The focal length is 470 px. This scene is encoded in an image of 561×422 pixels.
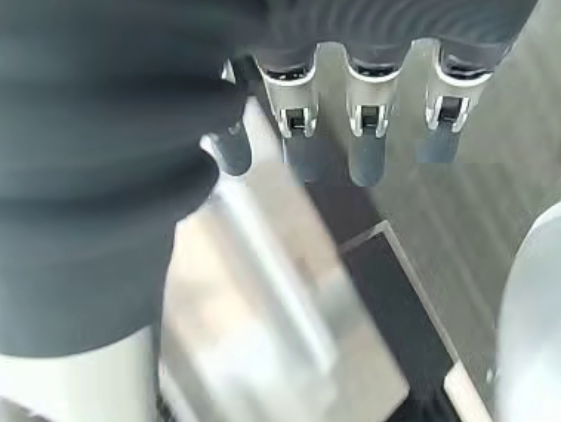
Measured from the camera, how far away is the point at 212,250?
0.299 m

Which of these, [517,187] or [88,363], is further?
[517,187]

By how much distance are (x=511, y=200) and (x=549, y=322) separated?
1.911ft

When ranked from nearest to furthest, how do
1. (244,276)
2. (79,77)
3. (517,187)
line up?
(79,77) → (244,276) → (517,187)

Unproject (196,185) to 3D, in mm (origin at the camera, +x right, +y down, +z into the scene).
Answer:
(-10, -3, 61)

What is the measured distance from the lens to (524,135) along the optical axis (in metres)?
0.663

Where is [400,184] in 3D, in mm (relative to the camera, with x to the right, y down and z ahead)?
(216, -47, 824)

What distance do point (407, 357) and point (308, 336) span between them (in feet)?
0.367

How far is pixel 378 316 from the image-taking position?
14.23 inches

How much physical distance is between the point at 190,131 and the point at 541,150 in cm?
71.6

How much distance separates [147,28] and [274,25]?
26mm

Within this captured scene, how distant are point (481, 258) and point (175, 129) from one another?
79.2cm

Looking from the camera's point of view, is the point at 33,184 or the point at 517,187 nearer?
the point at 33,184

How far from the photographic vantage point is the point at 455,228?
2.546 ft

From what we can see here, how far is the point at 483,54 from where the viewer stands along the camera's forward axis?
10.4 cm

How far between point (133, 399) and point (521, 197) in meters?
0.734

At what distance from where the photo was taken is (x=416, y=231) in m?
0.828

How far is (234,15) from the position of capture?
0.056m

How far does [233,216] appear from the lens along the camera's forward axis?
1.034ft

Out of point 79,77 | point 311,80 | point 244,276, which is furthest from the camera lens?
point 244,276

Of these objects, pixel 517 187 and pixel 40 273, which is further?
pixel 517 187

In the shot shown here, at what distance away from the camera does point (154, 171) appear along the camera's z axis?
0.055 m

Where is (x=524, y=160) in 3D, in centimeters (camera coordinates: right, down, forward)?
(36.5, -7.5, 67.2)
